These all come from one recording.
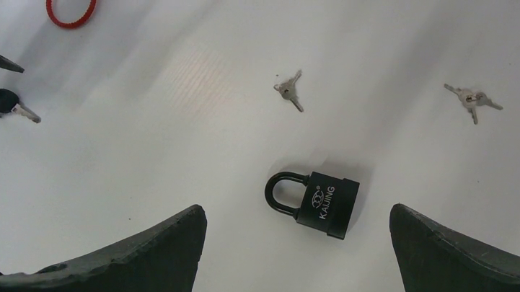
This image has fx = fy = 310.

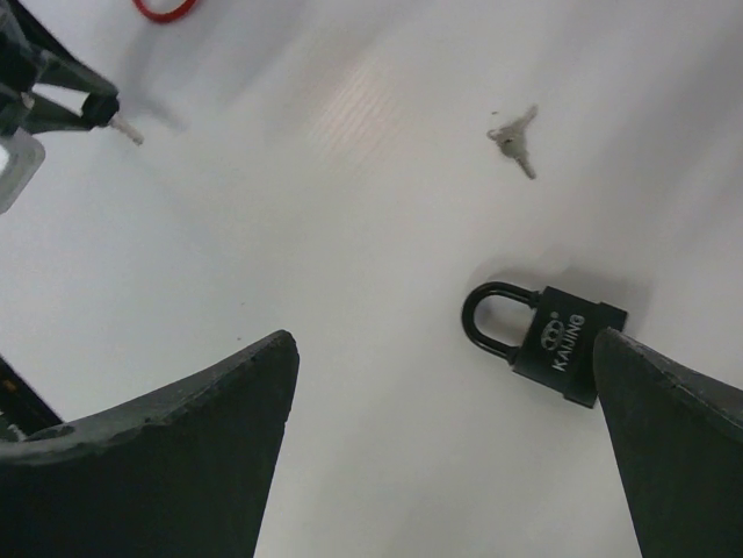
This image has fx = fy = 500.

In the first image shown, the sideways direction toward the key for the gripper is left.
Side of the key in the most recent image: right.
